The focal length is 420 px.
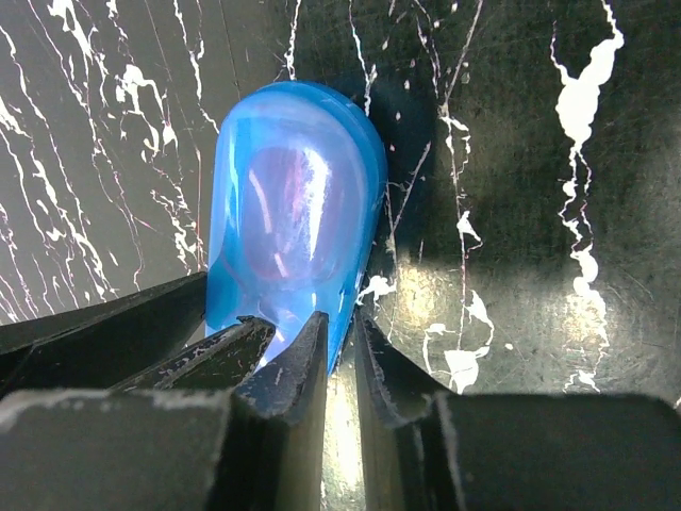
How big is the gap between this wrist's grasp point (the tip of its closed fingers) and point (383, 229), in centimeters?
4.0

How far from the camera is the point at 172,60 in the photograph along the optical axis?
7.14 inches

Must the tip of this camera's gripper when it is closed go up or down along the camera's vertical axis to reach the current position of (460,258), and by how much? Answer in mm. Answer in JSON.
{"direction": "up", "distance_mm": 20}

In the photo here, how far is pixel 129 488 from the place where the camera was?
29 millimetres

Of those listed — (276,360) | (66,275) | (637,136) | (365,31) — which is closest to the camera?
(276,360)

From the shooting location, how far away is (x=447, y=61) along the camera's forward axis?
132 millimetres

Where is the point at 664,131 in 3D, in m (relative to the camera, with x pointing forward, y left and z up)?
(0.114, -0.088, 0.035)

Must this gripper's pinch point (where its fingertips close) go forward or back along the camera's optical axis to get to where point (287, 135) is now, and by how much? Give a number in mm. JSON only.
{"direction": "back", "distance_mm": 21}

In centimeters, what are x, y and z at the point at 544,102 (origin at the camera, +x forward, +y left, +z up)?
(12.4, -6.0, 4.7)

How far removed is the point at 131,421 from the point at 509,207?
0.13 metres

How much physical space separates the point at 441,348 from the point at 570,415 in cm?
14.8

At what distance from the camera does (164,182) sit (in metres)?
0.21

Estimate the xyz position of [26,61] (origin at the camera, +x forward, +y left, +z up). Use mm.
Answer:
(228, 176, 110)

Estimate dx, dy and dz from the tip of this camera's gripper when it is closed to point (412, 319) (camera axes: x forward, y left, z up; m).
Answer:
(0.028, -0.030, -0.006)

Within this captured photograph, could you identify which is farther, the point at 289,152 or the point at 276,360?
the point at 289,152

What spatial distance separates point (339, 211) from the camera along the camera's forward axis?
5.31 inches

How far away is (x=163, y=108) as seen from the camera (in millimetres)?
195

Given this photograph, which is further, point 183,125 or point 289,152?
point 183,125

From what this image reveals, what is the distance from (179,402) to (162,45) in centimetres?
19.3

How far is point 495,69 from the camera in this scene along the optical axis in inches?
4.98

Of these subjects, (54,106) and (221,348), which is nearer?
(221,348)

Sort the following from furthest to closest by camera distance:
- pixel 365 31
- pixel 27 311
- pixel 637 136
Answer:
1. pixel 27 311
2. pixel 365 31
3. pixel 637 136

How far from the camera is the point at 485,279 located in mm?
155

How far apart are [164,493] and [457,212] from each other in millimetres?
135

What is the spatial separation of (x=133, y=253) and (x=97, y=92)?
9.2cm

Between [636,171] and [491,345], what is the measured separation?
7.9 centimetres

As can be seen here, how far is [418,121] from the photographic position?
0.14 metres
